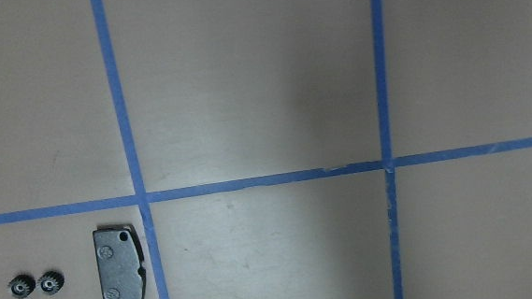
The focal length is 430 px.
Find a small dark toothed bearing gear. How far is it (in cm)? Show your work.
Pixel: (50, 281)
Edge pixels: (43, 290), (60, 273)
Size in pixels = √((60 - 43)² + (290 - 273)²) = 24 px
True size ≈ 2.3 cm
Distance from the camera = focal length · true size / size in pixels = 430 · 2.3 / 24 = 41.2 cm
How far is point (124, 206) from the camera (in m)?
0.420
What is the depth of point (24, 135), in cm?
39.8
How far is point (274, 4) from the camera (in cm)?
38.2
